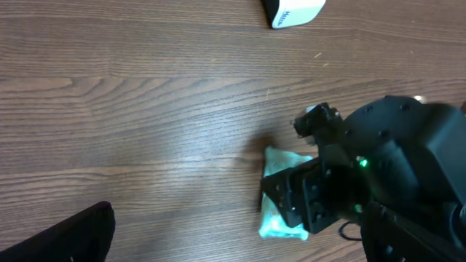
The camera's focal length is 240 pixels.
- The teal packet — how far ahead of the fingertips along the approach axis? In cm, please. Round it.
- 25 centimeters.
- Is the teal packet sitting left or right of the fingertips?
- Right.
